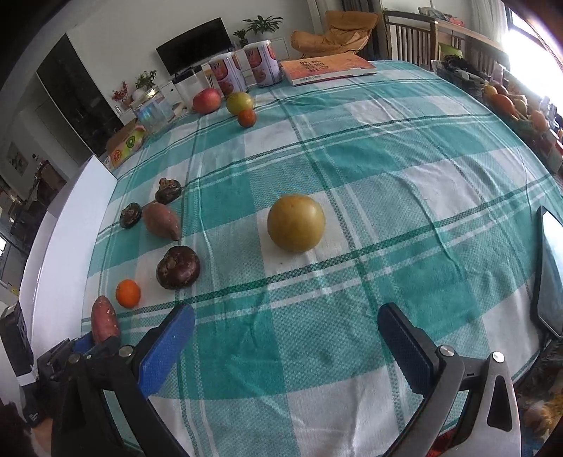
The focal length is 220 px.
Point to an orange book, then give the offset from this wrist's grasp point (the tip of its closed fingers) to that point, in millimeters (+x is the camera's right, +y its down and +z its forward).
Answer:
(327, 66), offset (96, -442, 244)

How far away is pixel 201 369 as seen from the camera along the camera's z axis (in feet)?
0.512

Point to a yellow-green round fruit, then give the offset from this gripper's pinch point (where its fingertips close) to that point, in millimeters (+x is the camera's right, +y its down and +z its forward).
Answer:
[296, 222], offset (8, -51, 34)

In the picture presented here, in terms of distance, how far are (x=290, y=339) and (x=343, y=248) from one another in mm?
88

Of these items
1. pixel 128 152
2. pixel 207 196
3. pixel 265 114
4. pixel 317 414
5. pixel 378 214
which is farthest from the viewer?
pixel 128 152

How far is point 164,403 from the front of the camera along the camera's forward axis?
142mm

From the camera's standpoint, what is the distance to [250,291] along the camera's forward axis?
0.606 ft

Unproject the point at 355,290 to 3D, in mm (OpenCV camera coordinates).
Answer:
(56, 39, 163)

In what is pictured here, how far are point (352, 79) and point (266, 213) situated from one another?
392mm

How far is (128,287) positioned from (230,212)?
0.498 feet

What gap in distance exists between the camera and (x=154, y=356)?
0.065 m

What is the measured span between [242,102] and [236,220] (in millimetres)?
259

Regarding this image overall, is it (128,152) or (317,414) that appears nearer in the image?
(317,414)

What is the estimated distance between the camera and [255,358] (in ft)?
0.506

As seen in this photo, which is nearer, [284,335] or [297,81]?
[284,335]

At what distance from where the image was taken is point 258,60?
363mm

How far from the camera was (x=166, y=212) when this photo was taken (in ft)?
0.739

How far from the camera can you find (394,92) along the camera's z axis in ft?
0.987

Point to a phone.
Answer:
[551,277]

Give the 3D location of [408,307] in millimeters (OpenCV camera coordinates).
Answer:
(96, 51, 144)
